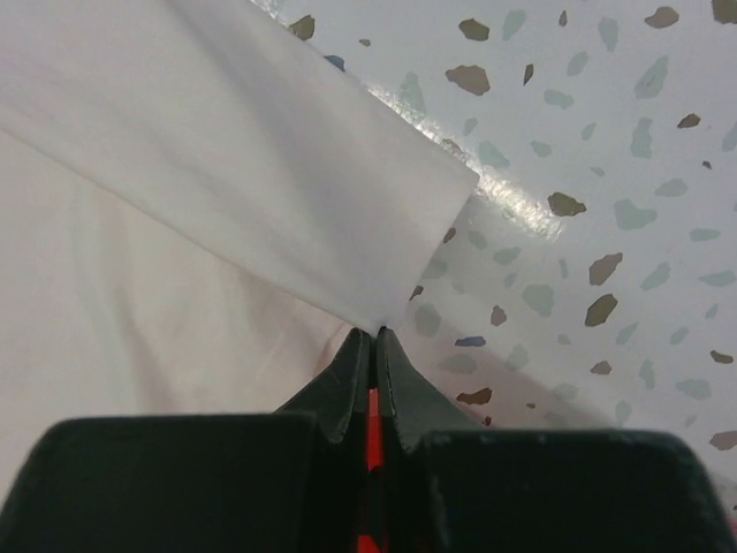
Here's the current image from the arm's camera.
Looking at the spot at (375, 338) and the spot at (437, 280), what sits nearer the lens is the spot at (375, 338).
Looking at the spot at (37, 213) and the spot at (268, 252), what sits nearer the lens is the spot at (268, 252).
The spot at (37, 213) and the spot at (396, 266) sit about 7.2 inches from each other.
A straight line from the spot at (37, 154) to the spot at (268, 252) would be 5.2 inches long.
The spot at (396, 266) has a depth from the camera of 8.3 inches.
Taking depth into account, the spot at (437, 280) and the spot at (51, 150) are 7.6 inches apart.
